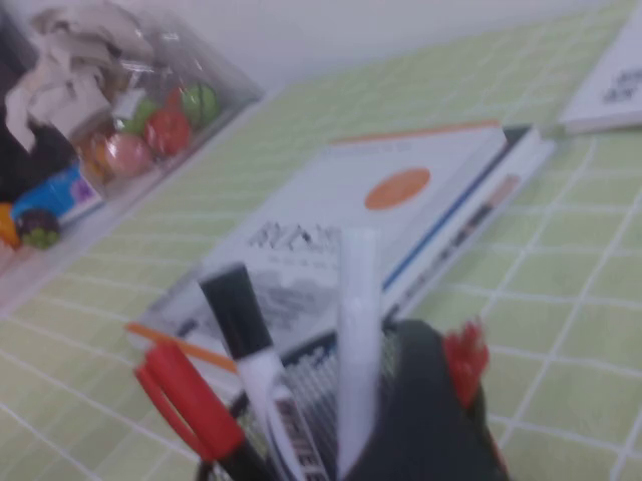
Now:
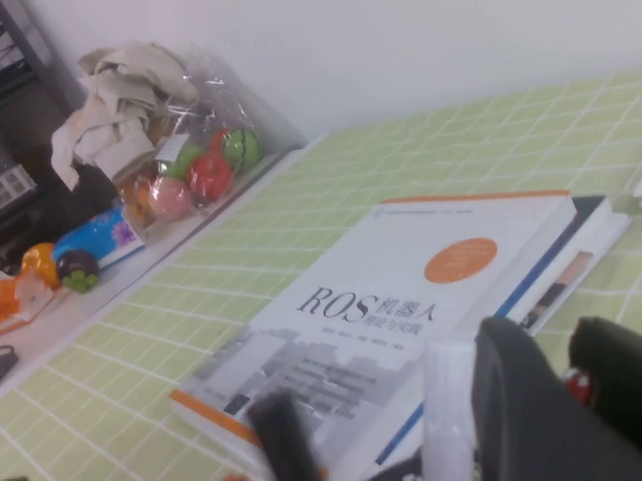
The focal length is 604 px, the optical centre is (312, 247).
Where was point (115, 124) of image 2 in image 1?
[69, 83]
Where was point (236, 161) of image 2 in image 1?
[193, 116]
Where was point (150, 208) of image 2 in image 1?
[108, 165]
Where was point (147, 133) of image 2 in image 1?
[103, 91]
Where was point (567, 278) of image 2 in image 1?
[495, 199]
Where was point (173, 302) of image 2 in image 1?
[131, 250]
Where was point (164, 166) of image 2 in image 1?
[120, 123]
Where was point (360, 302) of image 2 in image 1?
[304, 232]
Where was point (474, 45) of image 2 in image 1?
out of view
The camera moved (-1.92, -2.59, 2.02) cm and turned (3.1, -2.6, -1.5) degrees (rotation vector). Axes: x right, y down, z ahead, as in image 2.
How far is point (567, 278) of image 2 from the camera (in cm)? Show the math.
Same point in image 1: (495, 199)
Lens distortion: small
With the camera's turn undone = (495, 199) rotated by (-3.1, 2.6, 1.5) degrees = (526, 237)
Parallax in x = 526 − 567 = -41 px
Pixels from centre = 526 − 312 = 214 px
Depth = (focal length × move right − pixels from centre × move ahead) / parallax = (604 × (-1.92) − 214 × 2.02) / (-41) = (-1159.68 − 432.28) / (-41) = -1591.96 / (-41) = 38.8 cm
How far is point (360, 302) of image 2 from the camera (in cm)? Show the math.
Same point in image 1: (304, 232)
Lens distortion: small
With the camera's turn undone = (304, 232) rotated by (-3.1, 2.6, 1.5) degrees = (331, 265)
Parallax in y = 265 − 302 = -37 px
Pixels from centre = 265 − 247 = 18 px
Depth = (focal length × move down − pixels from centre × move ahead) / parallax = (604 × (-2.59) − 18 × 2.02) / (-37) = (-1564.36 − 36.36) / (-37) = -1600.72 / (-37) = 43.3 cm
